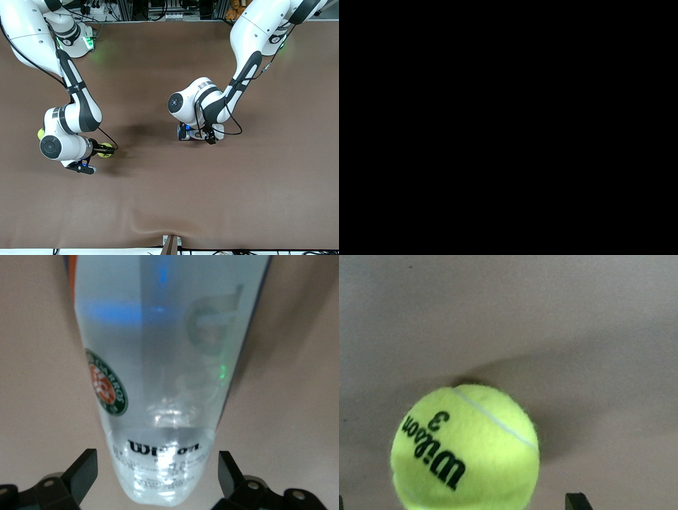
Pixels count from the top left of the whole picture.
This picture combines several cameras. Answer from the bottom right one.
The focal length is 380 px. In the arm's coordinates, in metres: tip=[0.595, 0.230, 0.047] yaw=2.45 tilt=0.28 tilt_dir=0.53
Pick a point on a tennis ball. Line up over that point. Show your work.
Tennis ball: at (464, 458)
Going straight down, the gripper lands at: (455, 501)
Offset right in the picture: about 0.005 m
Offset up in the picture: about 0.026 m
Picture right, in the arm's axes = (cos(yaw), sin(yaw)) = (cos(2.45), sin(2.45)) = (-0.770, 0.638)
Picture up, in the arm's axes = (-sin(yaw), cos(yaw)) = (-0.638, -0.770)
Move = offset right * picture right + offset up * picture up = 0.005 * (-0.770, 0.638) + 0.026 * (-0.638, -0.770) = (-0.020, -0.017) m
New position = tip + move = (0.595, 0.230) + (-0.020, -0.017) = (0.575, 0.213) m
Length of the move = sqrt((-0.020)^2 + (-0.017)^2) = 0.026 m
Lined up to begin with (within 0.02 m)? 0.026 >= 0.02, so no
